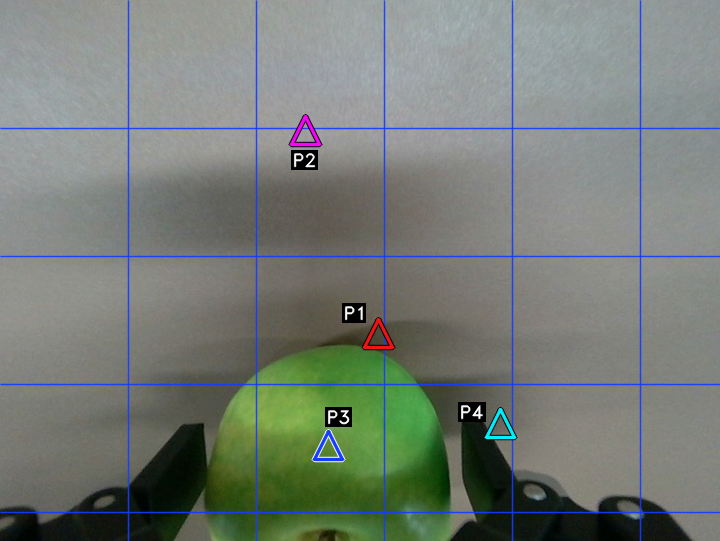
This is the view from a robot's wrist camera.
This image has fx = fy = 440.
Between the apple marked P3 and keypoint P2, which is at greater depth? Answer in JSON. {"value": "keypoint P2"}
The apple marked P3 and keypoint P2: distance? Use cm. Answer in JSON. {"value_cm": 10.0}
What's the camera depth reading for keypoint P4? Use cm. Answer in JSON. {"value_cm": 18.1}
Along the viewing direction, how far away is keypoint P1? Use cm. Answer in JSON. {"value_cm": 17.0}
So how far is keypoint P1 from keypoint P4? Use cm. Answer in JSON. {"value_cm": 6.5}
